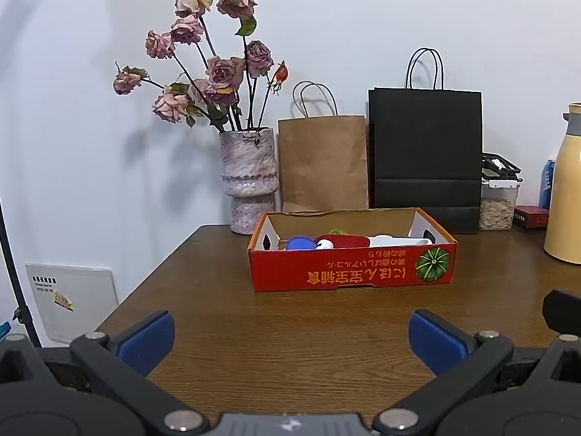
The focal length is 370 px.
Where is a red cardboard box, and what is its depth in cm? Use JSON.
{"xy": [276, 270], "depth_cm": 55.8}
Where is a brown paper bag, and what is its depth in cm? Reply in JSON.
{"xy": [320, 151], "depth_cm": 83.1}
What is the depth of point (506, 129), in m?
0.82
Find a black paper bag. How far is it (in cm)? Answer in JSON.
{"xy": [424, 134], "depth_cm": 74.9}
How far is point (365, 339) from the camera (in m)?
0.43
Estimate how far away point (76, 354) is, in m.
0.08
